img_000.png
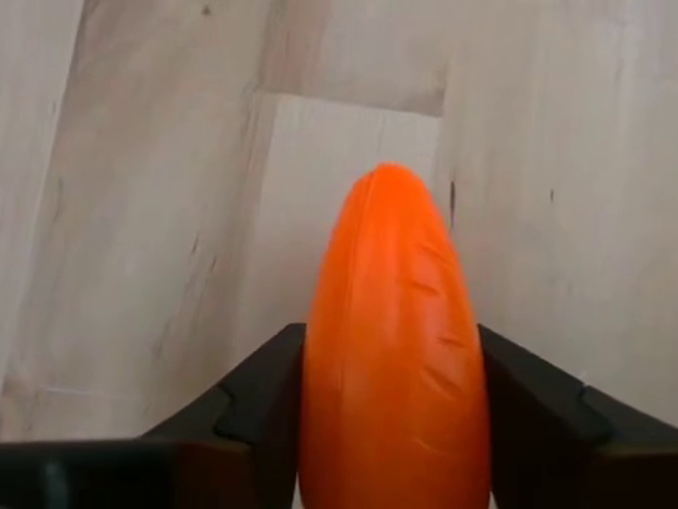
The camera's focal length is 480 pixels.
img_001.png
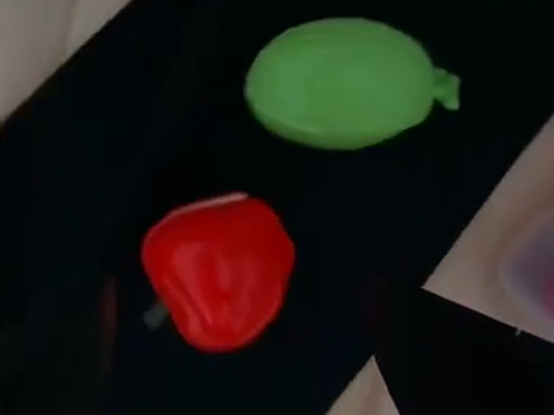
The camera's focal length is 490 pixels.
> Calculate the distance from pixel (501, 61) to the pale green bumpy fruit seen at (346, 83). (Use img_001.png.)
The segment joining pixel (501, 61) and the pale green bumpy fruit seen at (346, 83) has a length of 3.3 in.
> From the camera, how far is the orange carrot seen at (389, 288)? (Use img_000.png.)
In camera coordinates, the orange carrot seen at (389, 288) has a depth of 3.4 in.
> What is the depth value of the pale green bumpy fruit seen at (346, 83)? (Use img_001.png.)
From where the picture was taken, the pale green bumpy fruit seen at (346, 83) is about 6.5 in away.
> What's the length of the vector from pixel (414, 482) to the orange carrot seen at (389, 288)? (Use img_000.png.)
The Euclidean distance from pixel (414, 482) to the orange carrot seen at (389, 288) measures 1.3 in.
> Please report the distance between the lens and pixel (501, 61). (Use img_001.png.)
Pixel (501, 61) appears at a camera distance of 8.4 in.
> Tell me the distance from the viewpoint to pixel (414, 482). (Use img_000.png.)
Pixel (414, 482) has a depth from the camera of 3.2 in.
